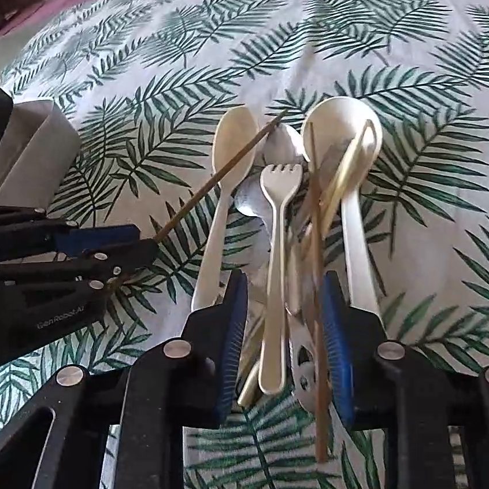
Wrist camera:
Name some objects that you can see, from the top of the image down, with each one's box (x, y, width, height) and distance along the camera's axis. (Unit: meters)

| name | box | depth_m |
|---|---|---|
| white plastic spoon | [302, 97, 81, 220] | 0.243 |
| white plastic spoon | [192, 106, 66, 204] | 0.256 |
| white plastic fork | [258, 164, 44, 231] | 0.213 |

